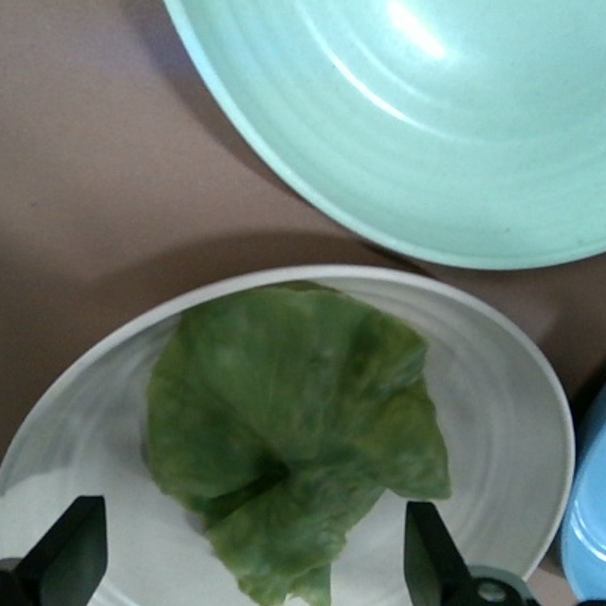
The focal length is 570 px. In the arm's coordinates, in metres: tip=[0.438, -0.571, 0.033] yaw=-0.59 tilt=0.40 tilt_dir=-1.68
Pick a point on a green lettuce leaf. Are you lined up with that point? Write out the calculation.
Green lettuce leaf: at (287, 430)
Going straight down, the gripper lands at: (246, 482)
Offset right in the picture ≈ 0.012 m
Offset up in the picture ≈ 0.026 m
Picture right, in the arm's axes = (cos(yaw), sin(yaw)) = (cos(-0.59), sin(-0.59)) = (0.831, -0.556)
Picture up, in the arm's axes = (-sin(yaw), cos(yaw)) = (0.556, 0.831)
Move = offset right × picture right + offset up × picture up = 0.012 × (0.831, -0.556) + 0.026 × (0.556, 0.831) = (0.024, 0.015) m
Target = tip + move = (0.438, -0.571) + (0.024, 0.015) = (0.462, -0.556) m
Length of the move = √(0.024² + 0.015²) = 0.028 m
Lined up (within 0.02 m)? 0.028 ≥ 0.02, so no
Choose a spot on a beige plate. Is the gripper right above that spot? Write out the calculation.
Beige plate: at (493, 402)
Going straight down, the gripper lands at: (246, 482)
Offset right in the picture ≈ 0.092 m
Offset up in the picture ≈ 0.011 m
Picture right, in the arm's axes = (cos(yaw), sin(yaw)) = (cos(-0.59), sin(-0.59)) = (0.831, -0.556)
Picture up, in the arm's axes = (-sin(yaw), cos(yaw)) = (0.556, 0.831)
Move = offset right × picture right + offset up × picture up = 0.092 × (0.831, -0.556) + 0.011 × (0.556, 0.831) = (0.083, -0.042) m
Target = tip + move = (0.438, -0.571) + (0.083, -0.042) = (0.521, -0.613) m
Length of the move = √(0.083² + (-0.042)²) = 0.093 m
Lined up (within 0.02 m)? 0.093 ≥ 0.02, so no
